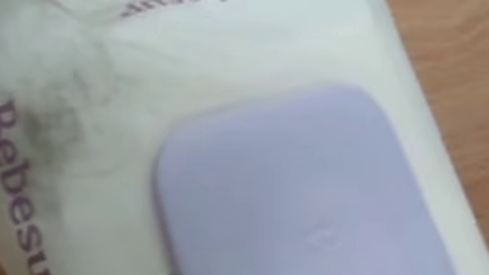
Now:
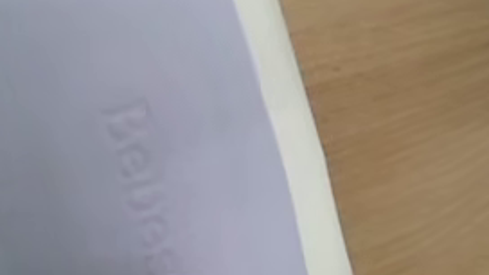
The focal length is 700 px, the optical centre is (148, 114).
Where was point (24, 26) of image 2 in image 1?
[235, 165]
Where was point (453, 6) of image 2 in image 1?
out of view
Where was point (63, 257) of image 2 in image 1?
out of view
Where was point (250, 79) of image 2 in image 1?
[421, 192]
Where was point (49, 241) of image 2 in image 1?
out of view
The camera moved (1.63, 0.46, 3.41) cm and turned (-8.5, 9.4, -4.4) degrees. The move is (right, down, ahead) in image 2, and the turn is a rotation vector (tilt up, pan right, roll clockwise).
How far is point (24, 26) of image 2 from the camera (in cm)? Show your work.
Match in image 1: (235, 165)
Lens distortion: small
Without the rotation = (235, 165) rotated by (8.5, -9.4, 4.4) degrees = (119, 63)
Disparity in x = 119 - 24 = 95 px
Pixels from centre = 119 - 148 = -29 px
Depth = (focal length * move right - pixels from centre * move ahead) / disparity = (700 * 1.63 - (-29) * 3.41) / 95 = (1141 - (-98.89)) / 95 = 1239.89 / 95 = 13.1 cm
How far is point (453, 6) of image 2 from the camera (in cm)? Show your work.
Match in image 1: out of view, so can't triangulate
Depth by eye ≈ 28.8 cm
